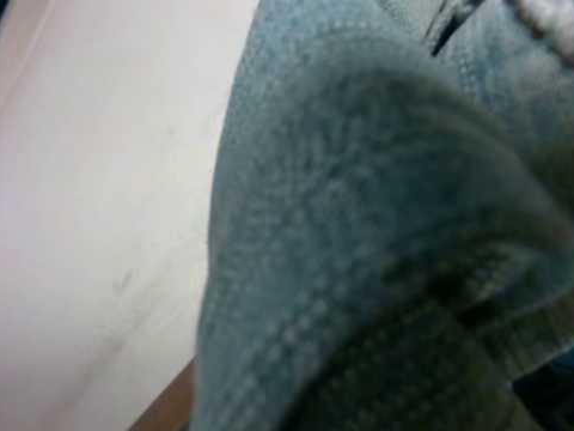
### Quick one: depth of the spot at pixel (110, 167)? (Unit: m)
0.430 m

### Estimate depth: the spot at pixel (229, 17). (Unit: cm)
36.8 cm

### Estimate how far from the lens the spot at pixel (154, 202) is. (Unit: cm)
46.9 cm

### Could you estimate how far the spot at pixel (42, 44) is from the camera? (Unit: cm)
34.9 cm

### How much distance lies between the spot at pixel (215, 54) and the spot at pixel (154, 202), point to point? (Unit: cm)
18.7 cm

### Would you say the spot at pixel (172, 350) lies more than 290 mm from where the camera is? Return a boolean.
True

